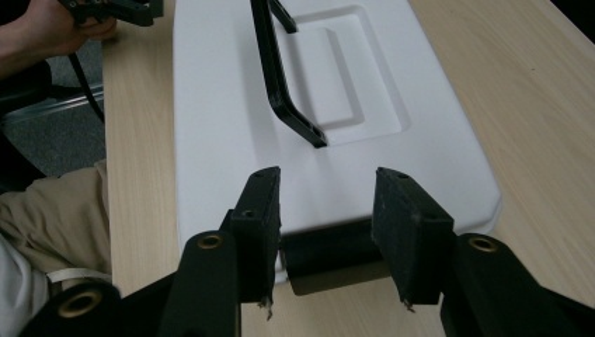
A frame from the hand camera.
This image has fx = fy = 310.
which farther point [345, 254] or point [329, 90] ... point [329, 90]
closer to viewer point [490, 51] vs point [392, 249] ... point [392, 249]
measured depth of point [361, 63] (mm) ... 205
